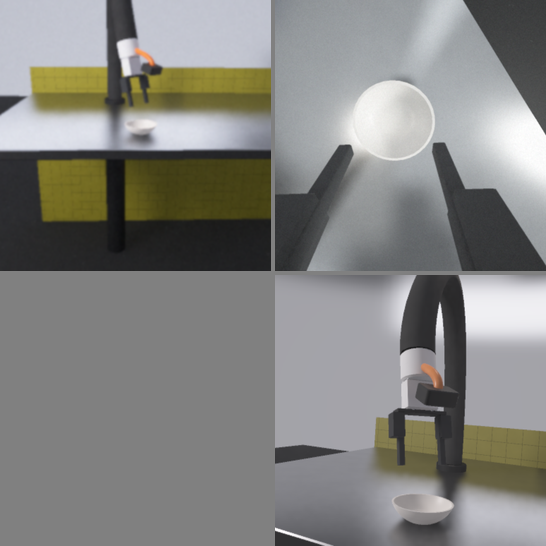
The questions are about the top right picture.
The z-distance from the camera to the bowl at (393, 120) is 18 cm.
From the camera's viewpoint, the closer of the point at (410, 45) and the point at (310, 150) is the point at (410, 45).
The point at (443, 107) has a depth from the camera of 18 cm.
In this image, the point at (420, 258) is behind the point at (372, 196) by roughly 6 cm.
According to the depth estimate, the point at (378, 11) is 14 cm from the camera.
